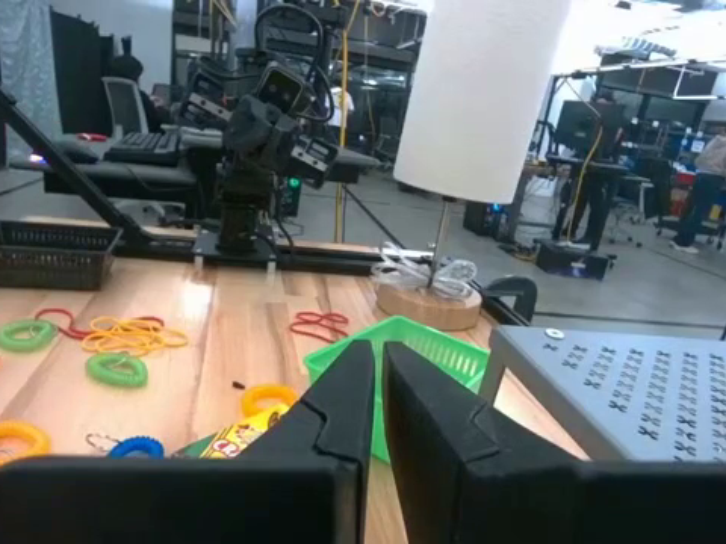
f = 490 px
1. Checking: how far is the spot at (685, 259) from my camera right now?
5.318 metres.
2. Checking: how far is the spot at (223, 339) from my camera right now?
0.514 metres.
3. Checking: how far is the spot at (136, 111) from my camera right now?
3.317 metres.
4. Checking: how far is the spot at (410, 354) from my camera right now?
0.098 metres.
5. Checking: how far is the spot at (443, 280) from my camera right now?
0.647 metres.
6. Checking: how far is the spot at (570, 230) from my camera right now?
4.270 metres.
